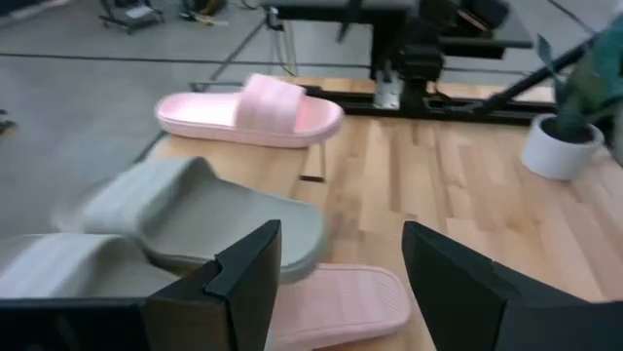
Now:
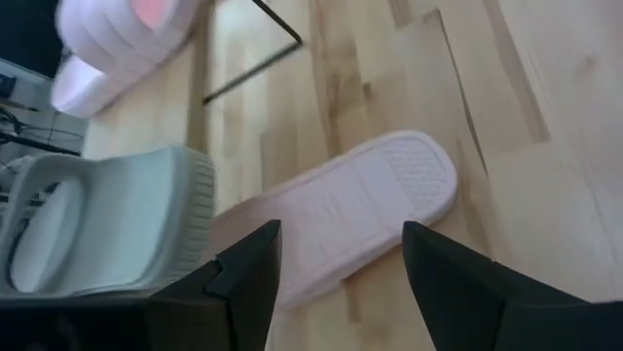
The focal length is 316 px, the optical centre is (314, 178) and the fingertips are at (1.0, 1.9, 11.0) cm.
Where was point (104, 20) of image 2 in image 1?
[272, 111]
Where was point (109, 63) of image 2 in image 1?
[244, 127]
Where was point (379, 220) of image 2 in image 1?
[361, 316]
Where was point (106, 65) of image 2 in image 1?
[242, 127]
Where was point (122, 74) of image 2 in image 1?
[240, 134]
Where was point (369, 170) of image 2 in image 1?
[363, 282]
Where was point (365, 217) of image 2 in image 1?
[353, 309]
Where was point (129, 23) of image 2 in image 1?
[287, 123]
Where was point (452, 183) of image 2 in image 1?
[407, 313]
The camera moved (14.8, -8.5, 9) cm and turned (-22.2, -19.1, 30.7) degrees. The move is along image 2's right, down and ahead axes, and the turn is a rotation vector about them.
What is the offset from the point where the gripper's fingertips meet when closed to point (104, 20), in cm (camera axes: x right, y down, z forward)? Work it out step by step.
Same point in image 1: (272, 111)
Lens distortion: small
Corrected for the turn = (272, 111) rotated by (22.2, 19.1, -30.7) degrees = (307, -21)
Shift in x = 307 - 104 = 203 px
Pixels from centre = 307 - 314 = -7 px
Depth = (focal length · move right - pixels from centre · move ahead) / shift = (316 · 14.8 - (-7) · 9) / 203 = (4676.8 - (-63)) / 203 = 4739.8 / 203 = 23.3 cm
Right of the camera ≈ -15.7 cm
Down from the camera ≈ -11.8 cm
Offset = (right, down, depth) - fingertips = (-15.7, -11.8, 23.3) - (1.0, 1.9, 11.0) = (-16.7, -13.7, 12.3) cm
Would closing now pinch that exact spot? no
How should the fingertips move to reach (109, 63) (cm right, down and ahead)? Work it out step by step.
Same point in image 1: (244, 127)
Lens distortion: small
Corrected for the turn = (244, 127) rotated by (22.2, 19.1, -30.7) degrees = (292, 16)
Shift in x = 292 - 109 = 183 px
Pixels from centre = 292 - 314 = -22 px
Depth = (focal length · move right - pixels from centre · move ahead) / shift = (316 · 14.8 - (-22) · 9) / 183 = (4676.8 - (-198)) / 183 = 4874.8 / 183 = 26.6 cm
Right of the camera ≈ -17.4 cm
Down from the camera ≈ -9.8 cm
Offset = (right, down, depth) - fingertips = (-17.4, -9.8, 26.6) - (1.0, 1.9, 11.0) = (-18.4, -11.7, 15.6) cm
Would closing now pinch that exact spot? no
